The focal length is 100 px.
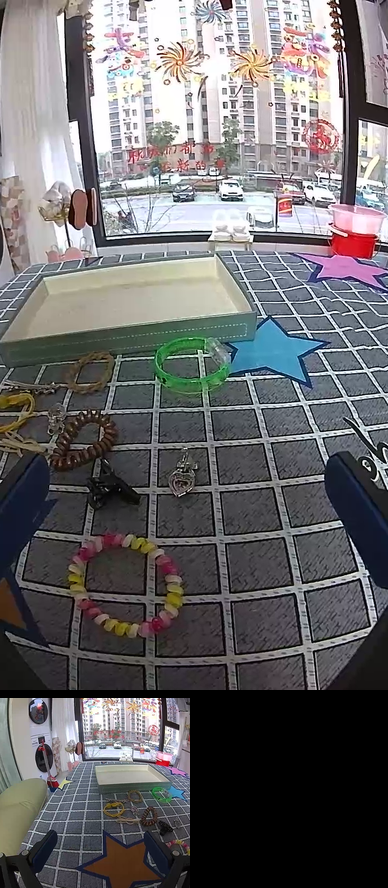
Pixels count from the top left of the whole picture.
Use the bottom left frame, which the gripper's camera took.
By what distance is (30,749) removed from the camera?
0.88 metres

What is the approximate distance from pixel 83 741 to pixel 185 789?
2.12 m

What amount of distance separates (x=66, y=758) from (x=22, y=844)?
2.02m

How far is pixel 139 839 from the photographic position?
0.590 feet

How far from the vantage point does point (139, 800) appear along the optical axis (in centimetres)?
27.9

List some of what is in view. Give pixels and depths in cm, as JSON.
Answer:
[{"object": "orange star", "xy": [120, 864], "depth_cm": 14.2}]

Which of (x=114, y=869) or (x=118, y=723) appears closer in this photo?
(x=114, y=869)

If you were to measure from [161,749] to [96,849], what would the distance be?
95.25 inches

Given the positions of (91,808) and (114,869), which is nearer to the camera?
(114,869)

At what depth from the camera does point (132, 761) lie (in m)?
1.90

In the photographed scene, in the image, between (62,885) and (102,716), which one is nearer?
(62,885)

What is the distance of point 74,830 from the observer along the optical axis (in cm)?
21.5

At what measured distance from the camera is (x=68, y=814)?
0.854ft

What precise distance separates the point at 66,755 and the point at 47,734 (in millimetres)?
614

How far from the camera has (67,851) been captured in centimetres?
17.1

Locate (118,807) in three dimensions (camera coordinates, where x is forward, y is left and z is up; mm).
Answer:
(272, -62, -37)

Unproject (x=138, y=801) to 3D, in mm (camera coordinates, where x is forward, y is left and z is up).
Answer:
(278, -127, -23)

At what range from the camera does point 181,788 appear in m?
0.34
